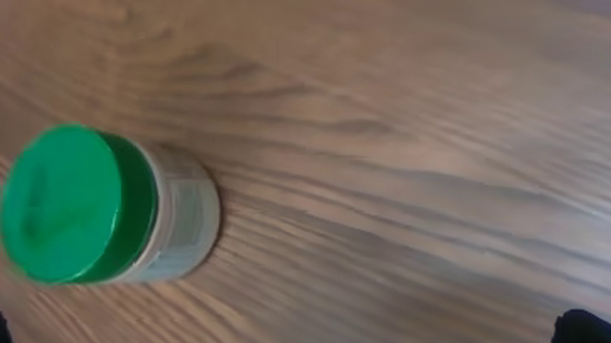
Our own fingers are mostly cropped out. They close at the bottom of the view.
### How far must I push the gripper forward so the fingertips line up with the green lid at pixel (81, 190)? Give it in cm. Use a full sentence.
For the fingertips to be even with the green lid at pixel (81, 190), the arm must advance 11.4 centimeters.

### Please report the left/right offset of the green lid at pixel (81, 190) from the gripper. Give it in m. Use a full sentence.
The sideways correction needed to align the end effector with the green lid at pixel (81, 190) is 0.083 meters left.

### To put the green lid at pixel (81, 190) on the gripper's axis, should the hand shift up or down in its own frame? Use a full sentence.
To aim directly at the green lid at pixel (81, 190), the end effector must shift, in its own frame, down.

